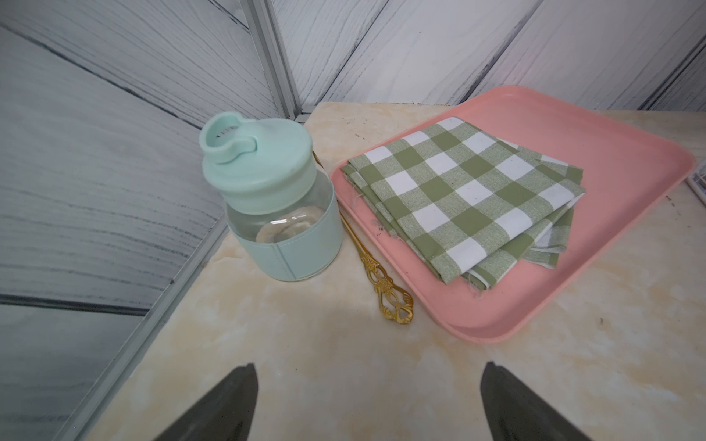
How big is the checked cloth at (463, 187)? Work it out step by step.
Physical size ≈ 15.8 cm
Edge pixels: (407, 135), (528, 248)
Size in the image = √((528 − 407)² + (248 − 135)²) = 166 px
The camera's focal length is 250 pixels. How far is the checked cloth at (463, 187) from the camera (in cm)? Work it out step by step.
Distance from the camera = focal length × physical size ÷ size in the image = 250 × 15.8 ÷ 166 = 23.8 cm
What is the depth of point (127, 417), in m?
0.157
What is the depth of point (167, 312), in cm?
22.3
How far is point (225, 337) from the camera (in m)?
0.180
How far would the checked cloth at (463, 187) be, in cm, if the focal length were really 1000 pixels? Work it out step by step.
Distance from the camera = focal length × physical size ÷ size in the image = 1000 × 15.8 ÷ 166 = 95.2 cm
